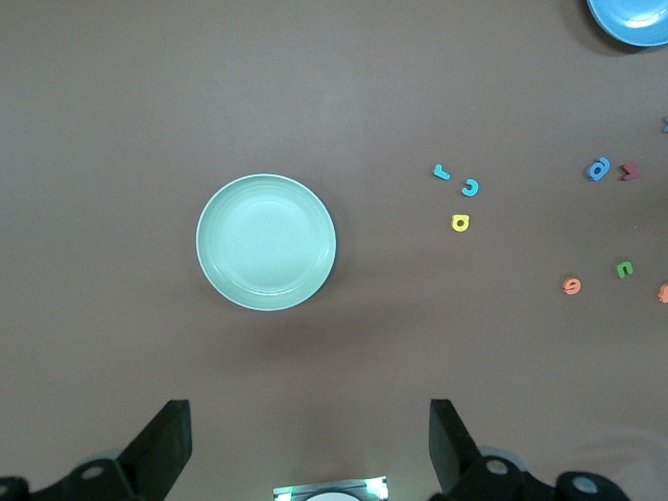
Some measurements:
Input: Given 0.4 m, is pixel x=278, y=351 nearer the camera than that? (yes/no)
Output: no
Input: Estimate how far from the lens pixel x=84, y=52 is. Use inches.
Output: 21 in
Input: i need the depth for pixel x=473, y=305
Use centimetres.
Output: 64 cm
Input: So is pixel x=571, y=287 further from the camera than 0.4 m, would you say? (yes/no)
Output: yes
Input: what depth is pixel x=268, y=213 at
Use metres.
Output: 0.59 m
